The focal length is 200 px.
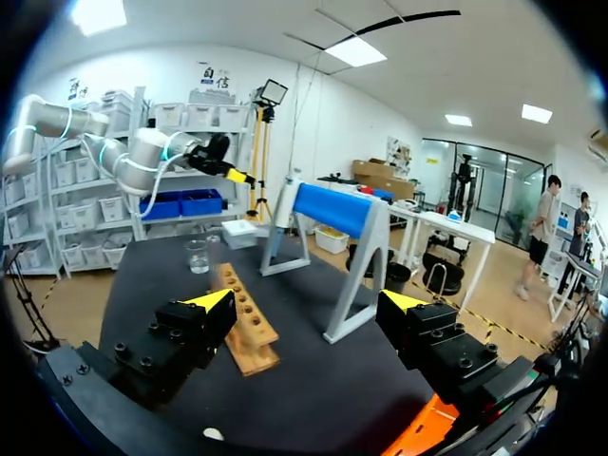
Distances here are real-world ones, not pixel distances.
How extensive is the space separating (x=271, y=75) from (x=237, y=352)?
9.673ft

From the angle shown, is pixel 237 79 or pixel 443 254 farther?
pixel 443 254

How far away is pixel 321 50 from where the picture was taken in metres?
1.894

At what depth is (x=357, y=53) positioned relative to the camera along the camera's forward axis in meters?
1.820

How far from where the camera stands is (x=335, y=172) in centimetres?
334.3

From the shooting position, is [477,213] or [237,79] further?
[477,213]

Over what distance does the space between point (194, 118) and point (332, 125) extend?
221.3cm

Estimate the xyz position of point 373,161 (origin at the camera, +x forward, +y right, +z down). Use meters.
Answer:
(3.709, 1.306, -1.205)

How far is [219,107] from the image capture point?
157.4cm

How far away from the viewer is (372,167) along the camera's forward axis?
10.942 feet

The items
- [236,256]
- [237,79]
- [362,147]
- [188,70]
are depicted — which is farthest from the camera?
[362,147]

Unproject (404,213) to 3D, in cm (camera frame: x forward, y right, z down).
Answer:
(170.2, 88.8, -7.8)

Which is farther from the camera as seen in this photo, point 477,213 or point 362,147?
point 477,213

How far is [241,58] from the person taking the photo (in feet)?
6.087

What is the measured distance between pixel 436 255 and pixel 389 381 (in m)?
2.987

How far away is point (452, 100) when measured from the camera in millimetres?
2370

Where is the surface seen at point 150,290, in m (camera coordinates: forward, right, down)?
(0.388, -0.419, 0.183)

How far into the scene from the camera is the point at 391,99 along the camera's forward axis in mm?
3279

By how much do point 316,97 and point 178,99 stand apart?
2.026 meters

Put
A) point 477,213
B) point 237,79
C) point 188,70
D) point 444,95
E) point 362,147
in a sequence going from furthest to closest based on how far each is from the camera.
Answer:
1. point 477,213
2. point 362,147
3. point 444,95
4. point 237,79
5. point 188,70

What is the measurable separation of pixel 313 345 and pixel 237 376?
0.511ft

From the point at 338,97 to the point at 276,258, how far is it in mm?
3253

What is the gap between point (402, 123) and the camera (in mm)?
4182
